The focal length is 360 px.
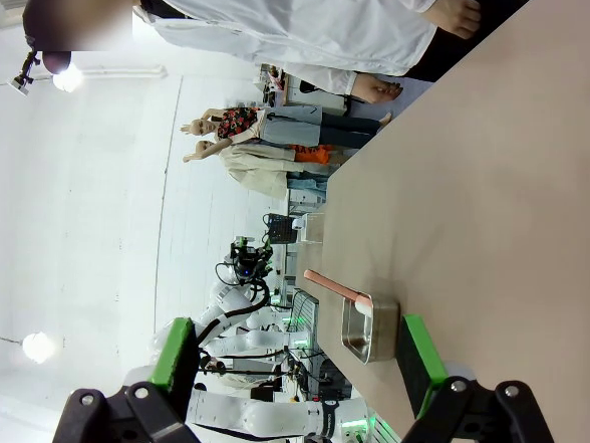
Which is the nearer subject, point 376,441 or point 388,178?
point 388,178

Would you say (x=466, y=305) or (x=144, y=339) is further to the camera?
(x=144, y=339)

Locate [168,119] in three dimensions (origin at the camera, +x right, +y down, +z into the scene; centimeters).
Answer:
(-155.0, -125.0, 413.5)

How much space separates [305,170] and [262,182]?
16.93 inches

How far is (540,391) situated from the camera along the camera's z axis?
0.264m

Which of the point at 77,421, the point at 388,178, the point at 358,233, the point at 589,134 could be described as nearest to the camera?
the point at 77,421

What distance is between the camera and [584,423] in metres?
0.199

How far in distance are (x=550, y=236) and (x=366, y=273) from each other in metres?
0.536

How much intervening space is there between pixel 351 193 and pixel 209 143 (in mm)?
2660

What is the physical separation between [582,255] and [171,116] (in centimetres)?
448.2

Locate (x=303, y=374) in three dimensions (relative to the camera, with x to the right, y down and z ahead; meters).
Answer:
(0.051, 0.986, 2.211)

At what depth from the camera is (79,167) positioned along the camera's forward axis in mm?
3842

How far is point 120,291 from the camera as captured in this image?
3.736 metres

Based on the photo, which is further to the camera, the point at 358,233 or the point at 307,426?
the point at 307,426

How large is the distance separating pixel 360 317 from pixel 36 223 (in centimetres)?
437.7

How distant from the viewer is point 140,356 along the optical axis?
3.661 m

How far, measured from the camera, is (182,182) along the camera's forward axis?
4.043 metres

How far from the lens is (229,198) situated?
4.109 meters

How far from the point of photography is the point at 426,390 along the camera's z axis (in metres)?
0.099

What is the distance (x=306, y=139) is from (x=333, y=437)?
2359 millimetres

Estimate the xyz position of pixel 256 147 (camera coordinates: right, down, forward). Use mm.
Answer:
(-358, -686, 3298)

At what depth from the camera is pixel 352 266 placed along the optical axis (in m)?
0.925

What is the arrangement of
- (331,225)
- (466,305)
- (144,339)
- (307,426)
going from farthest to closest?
1. (144,339)
2. (331,225)
3. (307,426)
4. (466,305)
